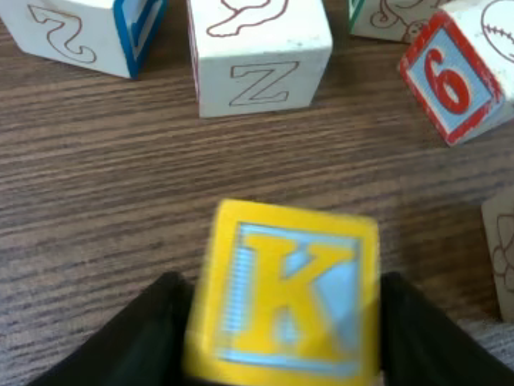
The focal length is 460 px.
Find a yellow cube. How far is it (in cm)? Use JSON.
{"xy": [284, 308], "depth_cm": 7.8}
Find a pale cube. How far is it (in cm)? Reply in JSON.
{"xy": [262, 43], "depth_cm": 10.0}
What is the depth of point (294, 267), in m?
0.081
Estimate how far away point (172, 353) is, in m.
0.082
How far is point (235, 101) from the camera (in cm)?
11.7
